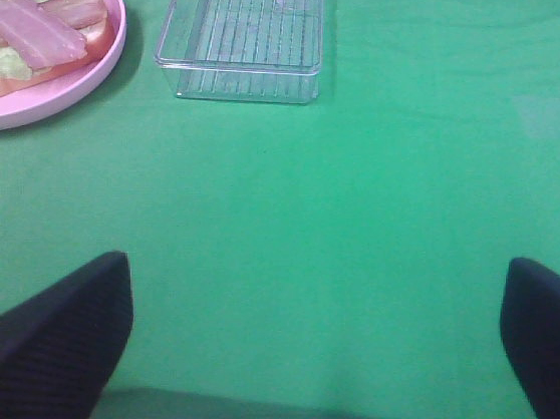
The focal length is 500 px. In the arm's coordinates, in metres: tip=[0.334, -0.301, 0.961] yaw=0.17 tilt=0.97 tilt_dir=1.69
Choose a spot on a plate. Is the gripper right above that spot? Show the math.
Plate: pixel (60, 88)
Going straight down, the gripper lands: below the picture
Error right in the picture ≈ -0.196 m
Error up in the picture ≈ 0.252 m
Picture right, in the arm's axes = (cos(yaw), sin(yaw)) = (cos(0.17), sin(0.17)) = (0.986, 0.169)
Picture up, in the arm's axes = (-sin(yaw), cos(yaw)) = (-0.169, 0.986)
Move = error right * picture right + error up * picture up = -0.196 * (0.986, 0.169) + 0.252 * (-0.169, 0.986) = (-0.236, 0.215) m
Goal = tip + move = (0.334, -0.301) + (-0.236, 0.215) = (0.098, -0.086) m
Length of the move = sqrt((-0.236)^2 + 0.215^2) = 0.319 m
Lined up (within 0.02 m)? 0.319 >= 0.02, so no
